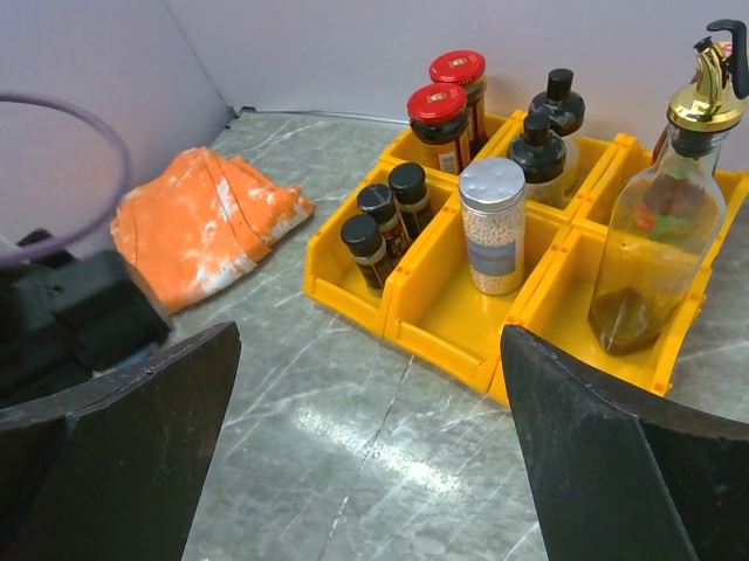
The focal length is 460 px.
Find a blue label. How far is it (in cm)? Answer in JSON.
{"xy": [493, 262], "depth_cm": 45.5}
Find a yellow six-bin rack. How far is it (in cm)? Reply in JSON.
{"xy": [433, 312], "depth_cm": 51.3}
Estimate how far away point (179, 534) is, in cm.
10.9
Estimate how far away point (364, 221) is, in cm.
47.1
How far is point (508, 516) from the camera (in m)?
0.389
